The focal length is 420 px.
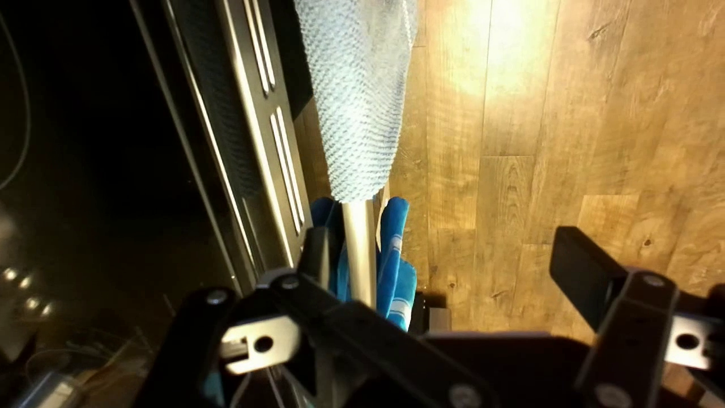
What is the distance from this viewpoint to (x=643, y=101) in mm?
1067

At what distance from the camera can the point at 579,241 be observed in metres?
0.144

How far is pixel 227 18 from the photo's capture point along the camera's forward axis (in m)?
0.230

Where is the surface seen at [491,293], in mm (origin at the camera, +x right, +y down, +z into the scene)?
(461, 326, 1519)

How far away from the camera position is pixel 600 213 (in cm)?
127.0

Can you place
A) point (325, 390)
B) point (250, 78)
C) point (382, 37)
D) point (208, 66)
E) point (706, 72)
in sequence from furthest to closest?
point (706, 72) → point (382, 37) → point (250, 78) → point (208, 66) → point (325, 390)

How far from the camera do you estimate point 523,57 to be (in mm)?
1048

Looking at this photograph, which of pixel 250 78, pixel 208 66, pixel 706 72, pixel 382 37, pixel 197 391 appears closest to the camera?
pixel 197 391

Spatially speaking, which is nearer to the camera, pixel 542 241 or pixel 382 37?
pixel 382 37

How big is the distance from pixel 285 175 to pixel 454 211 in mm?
1079

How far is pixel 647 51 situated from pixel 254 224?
3.669 feet

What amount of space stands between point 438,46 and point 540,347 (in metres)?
1.074

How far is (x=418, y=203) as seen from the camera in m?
1.345

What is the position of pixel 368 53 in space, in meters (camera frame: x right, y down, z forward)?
(0.002, -0.101, 0.277)

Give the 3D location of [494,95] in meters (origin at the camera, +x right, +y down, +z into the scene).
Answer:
(0.346, -0.293, 1.113)

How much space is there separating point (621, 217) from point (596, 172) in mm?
192

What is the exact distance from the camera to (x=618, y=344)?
83 millimetres

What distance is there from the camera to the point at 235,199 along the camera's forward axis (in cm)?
24.0

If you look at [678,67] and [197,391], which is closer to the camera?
[197,391]

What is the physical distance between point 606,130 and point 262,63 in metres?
1.118

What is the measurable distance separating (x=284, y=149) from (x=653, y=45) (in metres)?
1.062

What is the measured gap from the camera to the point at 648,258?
1341 mm

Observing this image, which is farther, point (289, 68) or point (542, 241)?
point (542, 241)
